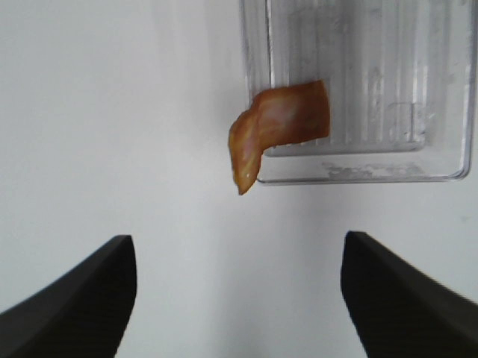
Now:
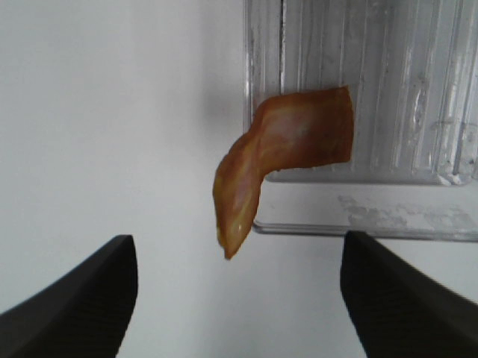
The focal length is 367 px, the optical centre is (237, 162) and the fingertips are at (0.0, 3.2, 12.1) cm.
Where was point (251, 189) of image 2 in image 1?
[254, 151]
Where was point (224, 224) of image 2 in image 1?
[237, 168]
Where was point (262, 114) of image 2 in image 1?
[259, 101]
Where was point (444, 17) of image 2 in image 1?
[388, 27]
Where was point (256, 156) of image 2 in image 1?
[257, 130]
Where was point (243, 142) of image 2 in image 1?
[247, 115]
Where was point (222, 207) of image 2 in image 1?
[235, 155]
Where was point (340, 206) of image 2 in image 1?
[323, 168]
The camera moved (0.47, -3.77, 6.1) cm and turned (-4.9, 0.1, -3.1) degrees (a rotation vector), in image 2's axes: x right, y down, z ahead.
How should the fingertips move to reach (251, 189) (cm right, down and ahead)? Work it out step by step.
In image 1: (254, 151)
Lens distortion: small
Without the rotation = (254, 151) rotated by (4.9, -0.1, 3.1) degrees = (255, 120)
Disparity in y = 120 - 189 = -69 px
Pixels from centre = 120 - 162 = -42 px
Depth = (focal length * move down - pixels from centre * move ahead) / disparity = (367 * (-3.77) - (-42) * 6.1) / (-69) = (-1383.59 - (-256.2)) / (-69) = -1127.39 / (-69) = 16.3 cm
Right of the camera = (x - centre x) * depth / focal length = (251 - 237) * 16.3 / 367 = 0.6 cm
Down from the camera = (y - centre y) * depth / focal length = (189 - 162) * 16.3 / 367 = 1.2 cm
Offset = (right, down, depth) - fingertips = (0.6, 1.2, 16.3) - (0.0, 3.2, 12.1) = (0.6, -2.0, 4.2) cm
Between the fingers? no
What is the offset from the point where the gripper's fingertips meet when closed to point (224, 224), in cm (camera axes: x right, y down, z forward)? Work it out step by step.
In image 1: (237, 168)
Lens distortion: small
Without the rotation = (237, 168) rotated by (4.9, -0.1, 3.1) degrees = (237, 137)
Disparity in y = 137 - 224 = -87 px
Pixels from centre = 137 - 162 = -25 px
Depth = (focal length * move down - pixels from centre * move ahead) / disparity = (367 * (-3.77) - (-25) * 6.1) / (-87) = (-1383.59 - (-152.5)) / (-87) = -1231.09 / (-87) = 14.2 cm
Right of the camera = (x - centre x) * depth / focal length = (224 - 237) * 14.2 / 367 = -0.5 cm
Down from the camera = (y - centre y) * depth / focal length = (224 - 162) * 14.2 / 367 = 2.4 cm
Offset = (right, down, depth) - fingertips = (-0.5, 2.4, 14.2) - (0.0, 3.2, 12.1) = (-0.5, -0.8, 2.1) cm
Between the fingers? no
